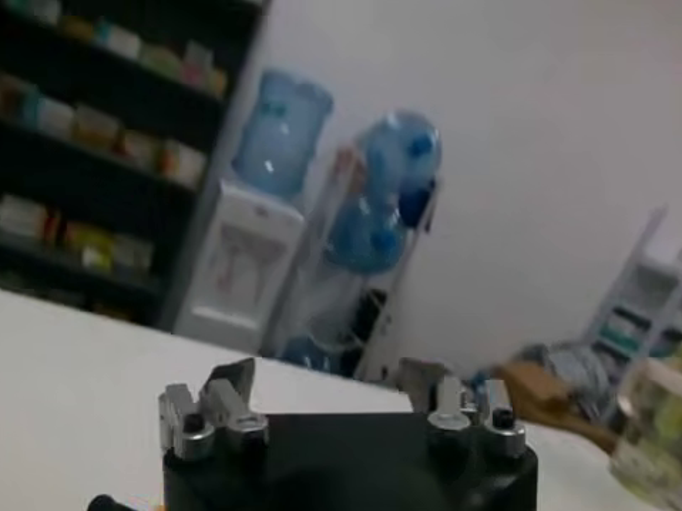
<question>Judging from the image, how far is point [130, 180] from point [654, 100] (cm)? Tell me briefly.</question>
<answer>Estimated: 235 centimeters.</answer>
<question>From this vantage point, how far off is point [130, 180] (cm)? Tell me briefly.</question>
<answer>169 centimeters.</answer>
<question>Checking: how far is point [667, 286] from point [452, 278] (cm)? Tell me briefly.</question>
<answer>Around 123 centimeters, point to point.</answer>
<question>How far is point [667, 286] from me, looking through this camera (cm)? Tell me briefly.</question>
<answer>Close to 253 centimeters.</answer>
